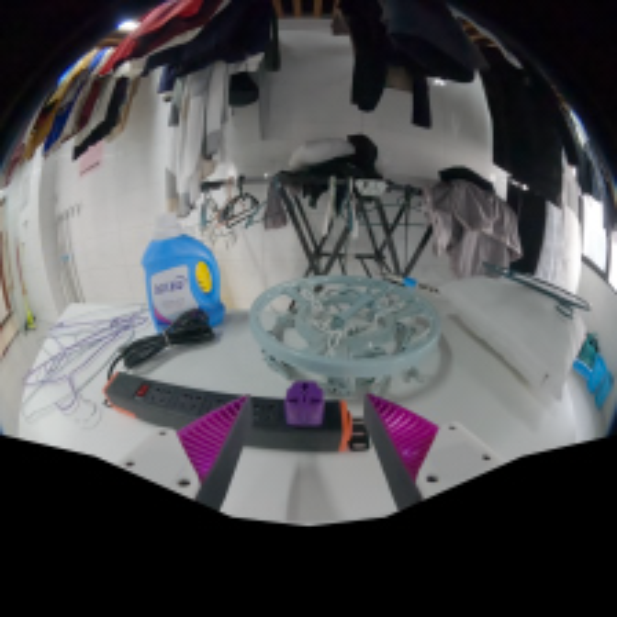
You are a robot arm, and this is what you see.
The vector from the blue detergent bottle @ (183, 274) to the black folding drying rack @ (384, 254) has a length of 135.5 centimeters.
